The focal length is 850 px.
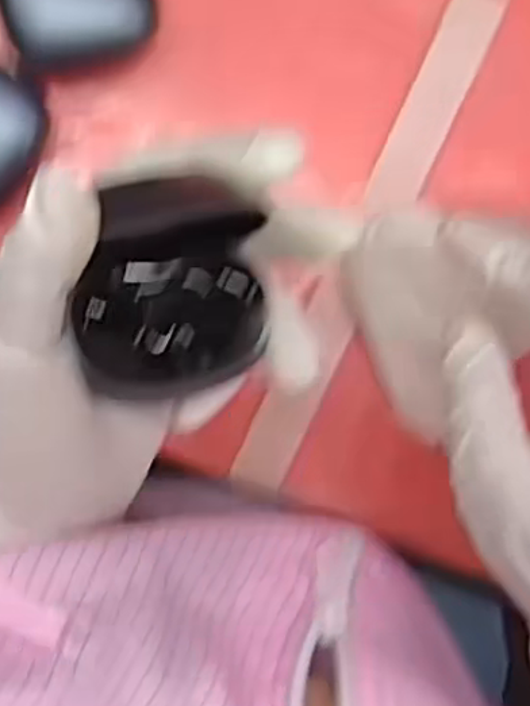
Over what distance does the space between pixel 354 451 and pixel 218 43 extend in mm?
166

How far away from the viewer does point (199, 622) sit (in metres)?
0.250

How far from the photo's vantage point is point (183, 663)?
0.240m

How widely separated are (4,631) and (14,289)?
90 mm

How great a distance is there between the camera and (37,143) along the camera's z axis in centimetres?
29.6

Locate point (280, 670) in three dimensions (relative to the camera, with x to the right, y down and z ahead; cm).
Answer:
(0.2, 9.3, 26.1)

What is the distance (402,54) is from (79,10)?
125 mm

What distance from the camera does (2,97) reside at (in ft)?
0.936

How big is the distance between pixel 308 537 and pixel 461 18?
0.651ft

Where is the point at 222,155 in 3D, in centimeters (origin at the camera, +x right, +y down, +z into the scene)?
(-1.3, -5.4, 22.9)

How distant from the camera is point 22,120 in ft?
0.952

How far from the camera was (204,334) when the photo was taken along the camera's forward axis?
0.238m

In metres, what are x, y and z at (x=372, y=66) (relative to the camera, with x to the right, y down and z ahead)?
(0.039, -0.112, 0.334)

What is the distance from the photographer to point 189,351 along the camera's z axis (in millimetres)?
237

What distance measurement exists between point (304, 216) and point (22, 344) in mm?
85

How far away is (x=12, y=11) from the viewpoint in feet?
0.934

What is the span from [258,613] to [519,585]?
0.077 m

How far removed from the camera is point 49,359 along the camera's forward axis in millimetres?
205
